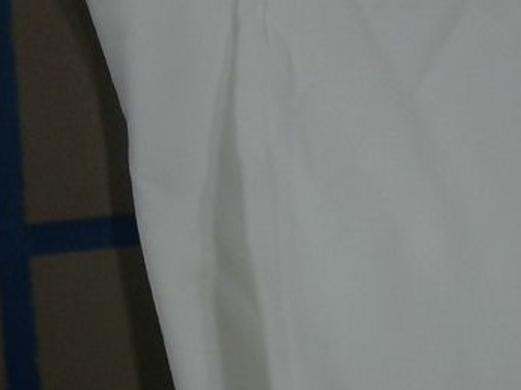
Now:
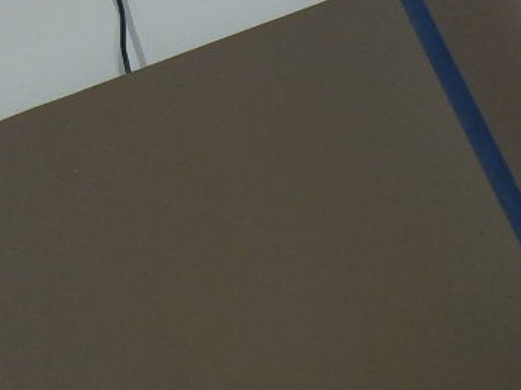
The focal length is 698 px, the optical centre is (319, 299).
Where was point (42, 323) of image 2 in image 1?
out of view
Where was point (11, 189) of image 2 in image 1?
out of view
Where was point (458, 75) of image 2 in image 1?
out of view
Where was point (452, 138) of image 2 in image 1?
out of view
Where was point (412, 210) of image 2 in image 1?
out of view
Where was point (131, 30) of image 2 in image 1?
out of view
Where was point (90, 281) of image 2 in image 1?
out of view
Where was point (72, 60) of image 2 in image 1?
out of view
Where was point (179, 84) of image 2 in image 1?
out of view
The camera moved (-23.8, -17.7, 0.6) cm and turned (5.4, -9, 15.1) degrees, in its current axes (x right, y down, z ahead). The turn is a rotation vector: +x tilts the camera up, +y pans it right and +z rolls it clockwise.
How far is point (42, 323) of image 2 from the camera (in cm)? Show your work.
In image 1: out of view, so can't triangulate
Depth by eye ~ 31.4 cm
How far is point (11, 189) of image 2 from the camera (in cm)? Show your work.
In image 1: out of view, so can't triangulate
Depth by eye ~ 33.7 cm
